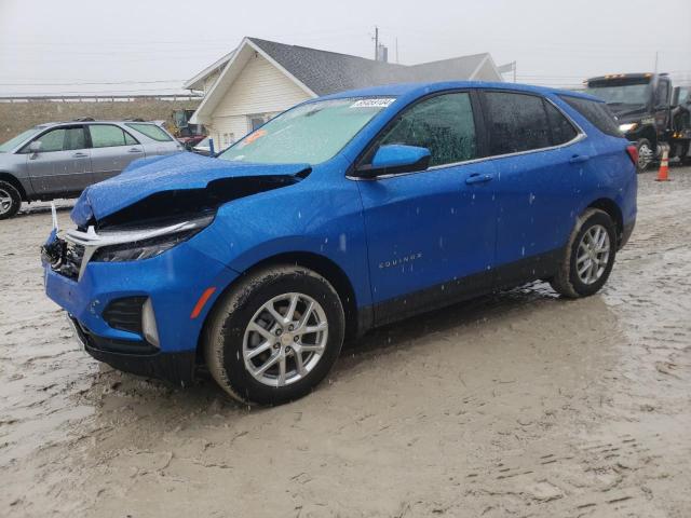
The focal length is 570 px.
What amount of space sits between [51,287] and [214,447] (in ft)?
4.13

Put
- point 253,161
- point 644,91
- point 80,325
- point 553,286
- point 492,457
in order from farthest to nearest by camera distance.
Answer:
point 644,91
point 553,286
point 253,161
point 80,325
point 492,457

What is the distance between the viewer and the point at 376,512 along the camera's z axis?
2.16 metres

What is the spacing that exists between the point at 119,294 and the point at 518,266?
8.63ft

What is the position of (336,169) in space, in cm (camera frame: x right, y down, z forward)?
(-5, -49, 314)

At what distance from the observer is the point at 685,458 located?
2.43 meters

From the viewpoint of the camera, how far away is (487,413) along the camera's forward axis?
2.86 m

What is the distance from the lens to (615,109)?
14719 millimetres

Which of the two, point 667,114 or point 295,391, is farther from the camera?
point 667,114

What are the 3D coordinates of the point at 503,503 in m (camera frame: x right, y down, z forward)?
(0.61, 0.94, 2.18)

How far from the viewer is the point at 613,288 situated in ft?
16.1

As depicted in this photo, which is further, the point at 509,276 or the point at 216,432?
the point at 509,276

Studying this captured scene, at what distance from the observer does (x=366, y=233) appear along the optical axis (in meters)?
3.13

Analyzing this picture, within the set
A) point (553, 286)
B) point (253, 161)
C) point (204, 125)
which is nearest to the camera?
point (253, 161)

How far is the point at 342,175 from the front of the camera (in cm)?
314

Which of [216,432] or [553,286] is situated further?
[553,286]

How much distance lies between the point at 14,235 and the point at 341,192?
7463mm

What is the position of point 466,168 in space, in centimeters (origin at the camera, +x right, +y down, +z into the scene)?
(77, -57, 361)

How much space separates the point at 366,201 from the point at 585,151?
2116mm

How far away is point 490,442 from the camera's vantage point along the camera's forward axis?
102 inches

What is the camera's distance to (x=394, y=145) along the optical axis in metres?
3.24

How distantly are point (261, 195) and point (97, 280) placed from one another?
874 mm

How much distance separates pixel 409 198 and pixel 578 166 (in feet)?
5.49
